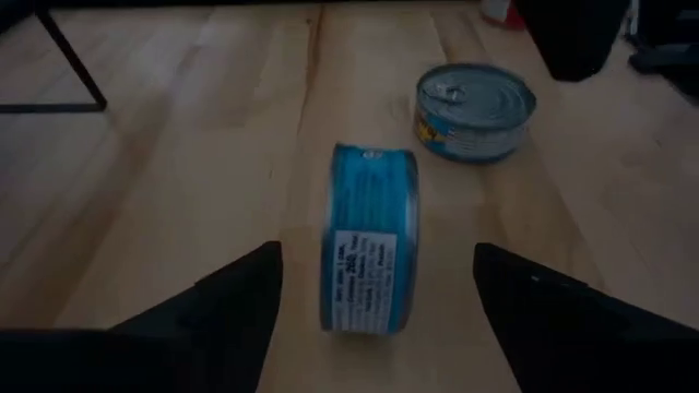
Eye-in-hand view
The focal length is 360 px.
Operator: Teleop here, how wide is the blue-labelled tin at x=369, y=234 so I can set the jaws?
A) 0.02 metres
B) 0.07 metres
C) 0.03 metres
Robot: C
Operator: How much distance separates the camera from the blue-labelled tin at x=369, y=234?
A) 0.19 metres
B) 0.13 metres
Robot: B
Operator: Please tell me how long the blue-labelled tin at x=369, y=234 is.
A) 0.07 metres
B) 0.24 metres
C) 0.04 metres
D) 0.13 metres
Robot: A
